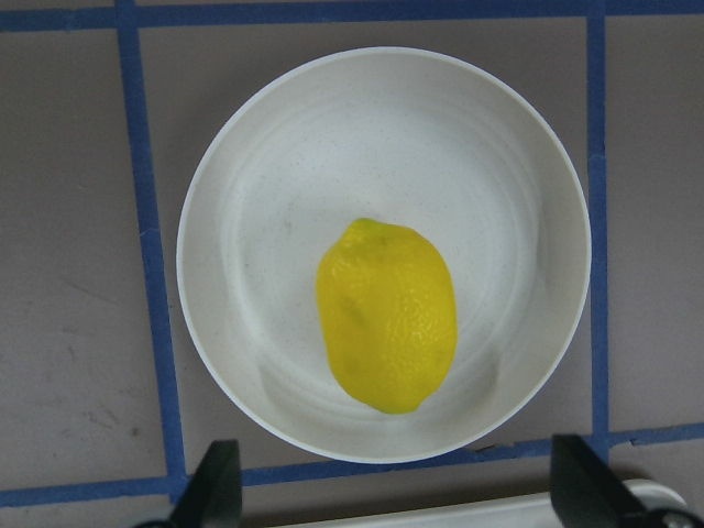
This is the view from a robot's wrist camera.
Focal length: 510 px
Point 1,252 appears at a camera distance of 9.9 in.
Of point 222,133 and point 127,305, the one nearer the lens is point 222,133.
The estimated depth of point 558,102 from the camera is 10.4 in.
